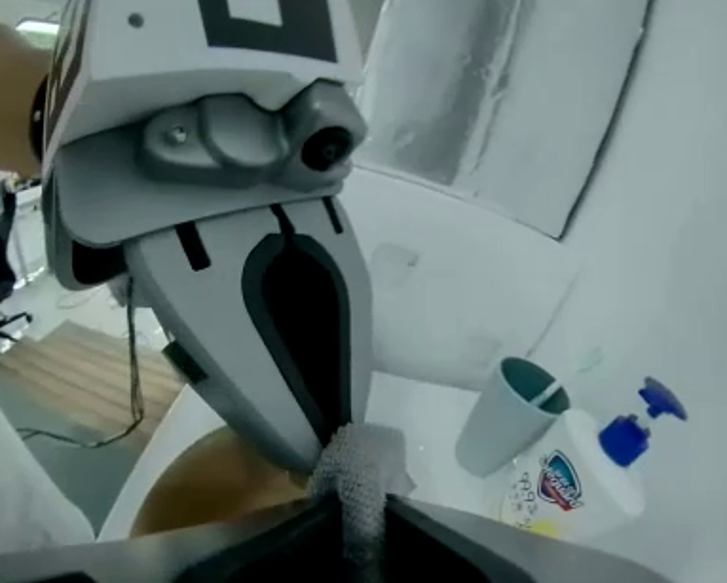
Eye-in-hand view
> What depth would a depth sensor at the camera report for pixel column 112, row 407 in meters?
approx. 0.879 m
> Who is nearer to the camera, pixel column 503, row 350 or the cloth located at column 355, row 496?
the cloth located at column 355, row 496
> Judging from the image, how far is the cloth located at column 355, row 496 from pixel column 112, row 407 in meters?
approx. 1.357 m
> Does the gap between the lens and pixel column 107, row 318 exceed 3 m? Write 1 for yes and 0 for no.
0
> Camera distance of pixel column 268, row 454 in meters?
approx. 0.100 m
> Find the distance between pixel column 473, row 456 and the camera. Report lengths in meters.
approx. 0.256 m
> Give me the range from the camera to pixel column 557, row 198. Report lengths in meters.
approx. 0.407 m
